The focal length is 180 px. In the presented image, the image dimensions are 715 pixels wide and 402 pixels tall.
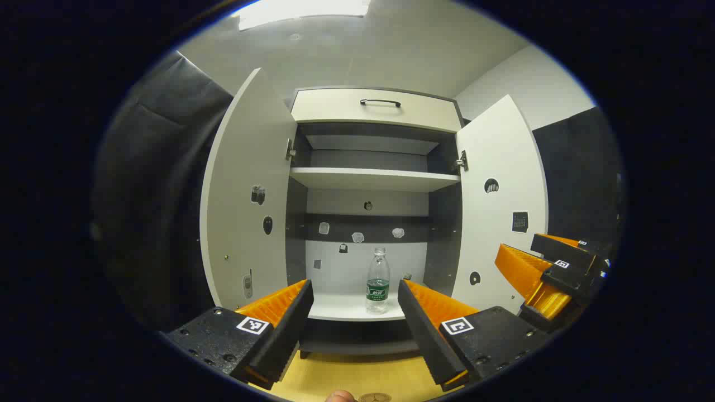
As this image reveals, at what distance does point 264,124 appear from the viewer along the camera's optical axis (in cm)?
25.5

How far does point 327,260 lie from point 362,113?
0.570m

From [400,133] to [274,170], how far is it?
0.375 metres

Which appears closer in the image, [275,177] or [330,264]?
[275,177]

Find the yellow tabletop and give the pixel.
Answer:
(346, 374)

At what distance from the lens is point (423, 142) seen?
1.836 ft

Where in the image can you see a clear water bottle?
(377, 282)

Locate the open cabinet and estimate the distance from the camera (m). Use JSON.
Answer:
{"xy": [373, 178], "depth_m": 0.485}

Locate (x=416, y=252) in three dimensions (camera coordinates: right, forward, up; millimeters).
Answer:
(229, 631, -209)

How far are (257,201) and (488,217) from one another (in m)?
0.442

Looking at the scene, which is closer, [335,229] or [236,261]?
[236,261]

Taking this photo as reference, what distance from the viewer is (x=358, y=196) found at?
669 millimetres

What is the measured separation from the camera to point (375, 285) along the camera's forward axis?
15.73 inches

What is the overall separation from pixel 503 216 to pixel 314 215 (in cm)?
59.5

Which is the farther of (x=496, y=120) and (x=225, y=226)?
(x=496, y=120)

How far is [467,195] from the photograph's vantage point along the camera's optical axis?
388 millimetres

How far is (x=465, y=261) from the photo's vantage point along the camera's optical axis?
359 mm

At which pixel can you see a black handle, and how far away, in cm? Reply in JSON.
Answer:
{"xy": [381, 100], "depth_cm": 41.4}

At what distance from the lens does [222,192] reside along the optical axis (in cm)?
17.3

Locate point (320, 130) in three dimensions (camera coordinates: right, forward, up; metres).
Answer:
(-0.105, 0.480, 0.249)

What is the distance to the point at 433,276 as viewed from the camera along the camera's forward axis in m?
0.534

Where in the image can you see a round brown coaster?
(375, 397)
